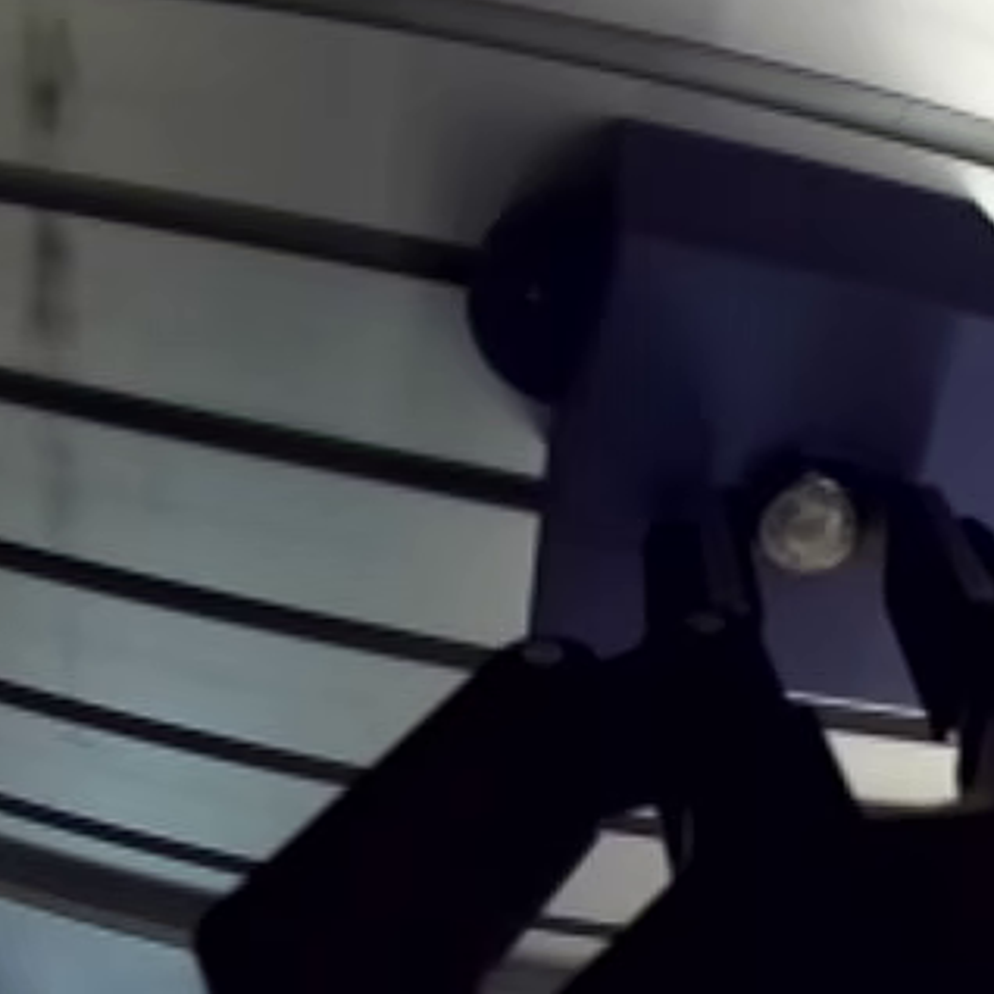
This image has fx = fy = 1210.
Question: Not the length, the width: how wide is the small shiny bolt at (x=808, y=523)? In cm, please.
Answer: 1.5

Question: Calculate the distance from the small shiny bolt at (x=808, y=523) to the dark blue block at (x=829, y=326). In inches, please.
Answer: 1.2

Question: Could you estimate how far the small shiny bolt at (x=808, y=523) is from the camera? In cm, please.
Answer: 17.9

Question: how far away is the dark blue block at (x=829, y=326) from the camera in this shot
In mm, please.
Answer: 168

